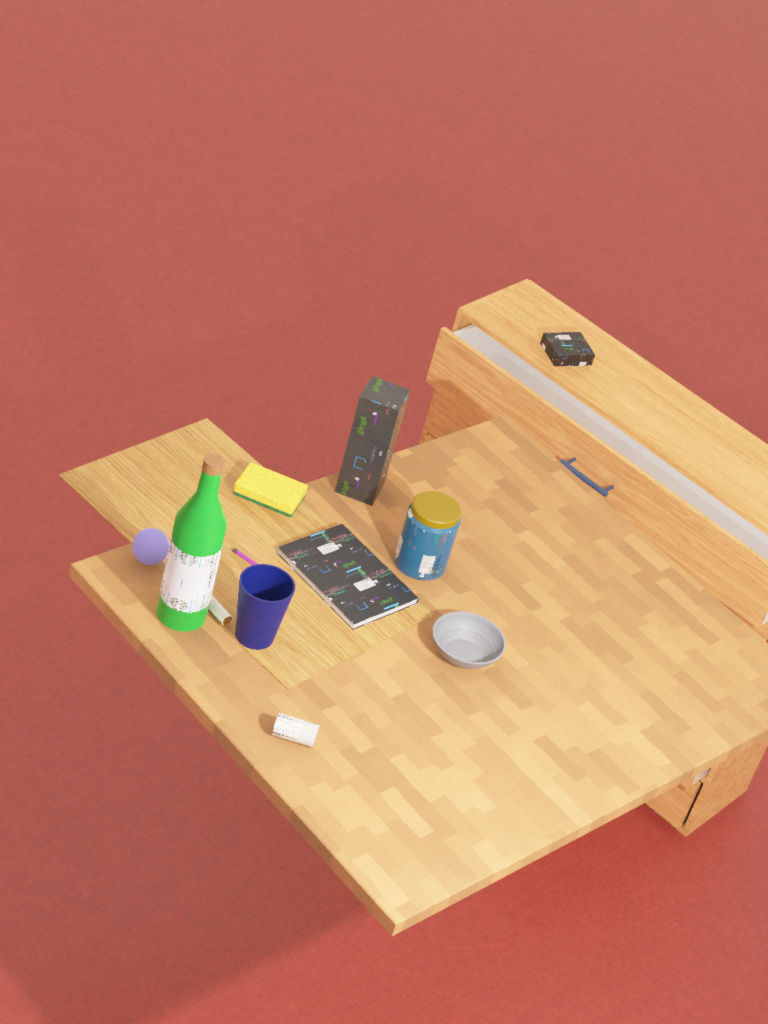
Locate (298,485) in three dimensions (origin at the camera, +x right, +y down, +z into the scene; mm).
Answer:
(-139, -43, 3396)

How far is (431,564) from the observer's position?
3.293 m

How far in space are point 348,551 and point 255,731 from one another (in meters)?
0.435

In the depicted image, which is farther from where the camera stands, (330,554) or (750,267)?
(750,267)

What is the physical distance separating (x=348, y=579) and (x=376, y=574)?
1.99 inches

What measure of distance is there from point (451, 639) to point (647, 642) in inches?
13.15

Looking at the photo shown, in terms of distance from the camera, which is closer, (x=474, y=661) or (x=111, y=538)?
(x=474, y=661)

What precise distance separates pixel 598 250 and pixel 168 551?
315.4 centimetres

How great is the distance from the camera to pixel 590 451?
394.9 cm

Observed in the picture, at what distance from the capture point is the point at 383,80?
6465 millimetres

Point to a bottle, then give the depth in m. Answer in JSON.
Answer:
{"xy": [194, 553], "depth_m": 3.009}

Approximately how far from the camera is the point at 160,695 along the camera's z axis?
4.209 m

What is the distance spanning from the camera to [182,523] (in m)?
2.995

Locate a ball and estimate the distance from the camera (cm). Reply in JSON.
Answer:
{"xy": [150, 546], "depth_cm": 316.6}

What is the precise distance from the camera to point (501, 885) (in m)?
4.018

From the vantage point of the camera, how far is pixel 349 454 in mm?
3392

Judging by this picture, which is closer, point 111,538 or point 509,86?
point 111,538

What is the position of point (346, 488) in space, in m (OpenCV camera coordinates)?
(-0.062, -0.039, 3.433)

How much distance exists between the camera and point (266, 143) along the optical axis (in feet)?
19.709
